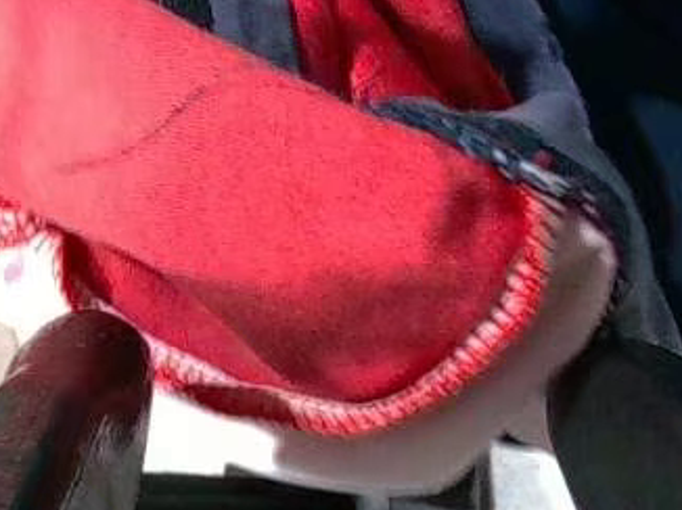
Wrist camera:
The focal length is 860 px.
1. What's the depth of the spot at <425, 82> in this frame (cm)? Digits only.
12
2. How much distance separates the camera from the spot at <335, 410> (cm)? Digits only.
10
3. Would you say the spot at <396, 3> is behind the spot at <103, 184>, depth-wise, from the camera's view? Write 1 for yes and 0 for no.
1
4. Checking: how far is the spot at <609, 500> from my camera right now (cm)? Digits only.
9
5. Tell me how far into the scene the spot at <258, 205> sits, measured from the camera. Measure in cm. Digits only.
8
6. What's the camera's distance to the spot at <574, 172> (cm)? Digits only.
8
